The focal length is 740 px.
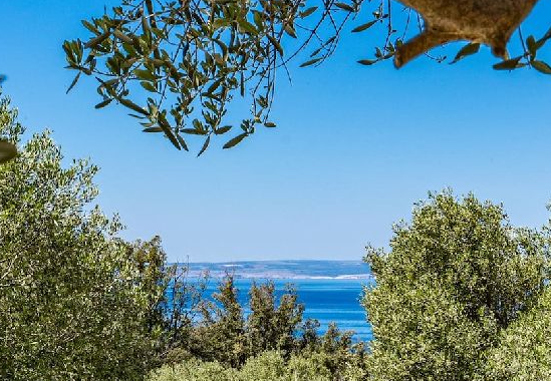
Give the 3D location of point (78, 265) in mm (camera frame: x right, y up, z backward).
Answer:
(-3165, -1267, -12930)

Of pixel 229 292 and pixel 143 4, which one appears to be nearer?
pixel 143 4

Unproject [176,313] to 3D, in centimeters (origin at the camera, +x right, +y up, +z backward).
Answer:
(-401, -516, -3175)

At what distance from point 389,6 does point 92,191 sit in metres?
11.7

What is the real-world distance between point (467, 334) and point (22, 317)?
6829 mm

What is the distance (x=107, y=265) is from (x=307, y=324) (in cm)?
2029

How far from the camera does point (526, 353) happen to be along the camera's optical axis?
33.2ft

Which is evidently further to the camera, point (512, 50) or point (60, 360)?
point (60, 360)

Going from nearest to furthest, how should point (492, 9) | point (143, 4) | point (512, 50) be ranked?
point (492, 9) → point (512, 50) → point (143, 4)

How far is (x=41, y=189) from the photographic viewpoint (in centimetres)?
1319

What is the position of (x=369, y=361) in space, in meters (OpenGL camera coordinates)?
(1.55, -2.82, -11.99)

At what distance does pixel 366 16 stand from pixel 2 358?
974cm

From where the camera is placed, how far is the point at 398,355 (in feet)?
37.7

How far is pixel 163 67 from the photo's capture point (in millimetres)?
3020

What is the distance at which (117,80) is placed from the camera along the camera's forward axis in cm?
291

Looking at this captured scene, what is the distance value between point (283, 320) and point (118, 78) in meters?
29.0

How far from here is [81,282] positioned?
42.4 ft

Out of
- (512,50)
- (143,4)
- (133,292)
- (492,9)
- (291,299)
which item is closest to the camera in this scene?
(492,9)

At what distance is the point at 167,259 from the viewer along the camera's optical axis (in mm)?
31329

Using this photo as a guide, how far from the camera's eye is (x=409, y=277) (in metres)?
12.8

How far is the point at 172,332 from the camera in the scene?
101ft

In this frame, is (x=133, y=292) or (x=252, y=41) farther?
(x=133, y=292)

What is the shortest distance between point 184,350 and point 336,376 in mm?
6040
